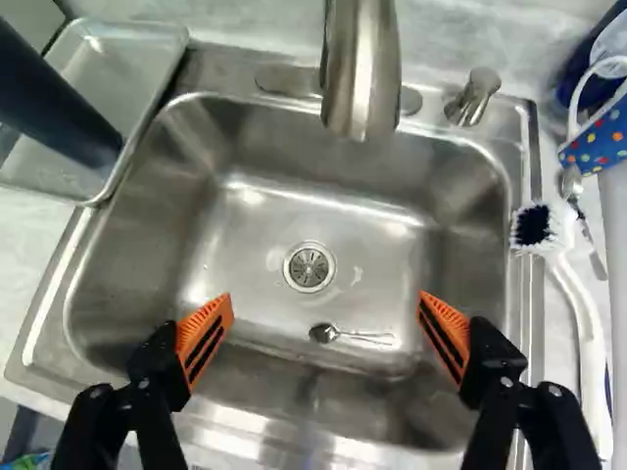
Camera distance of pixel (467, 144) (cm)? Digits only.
34.8
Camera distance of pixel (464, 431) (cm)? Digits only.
25.6
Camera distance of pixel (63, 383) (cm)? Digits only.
26.4
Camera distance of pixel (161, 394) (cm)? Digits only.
10.0
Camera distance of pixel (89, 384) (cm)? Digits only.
26.3
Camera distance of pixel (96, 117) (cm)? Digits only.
30.1
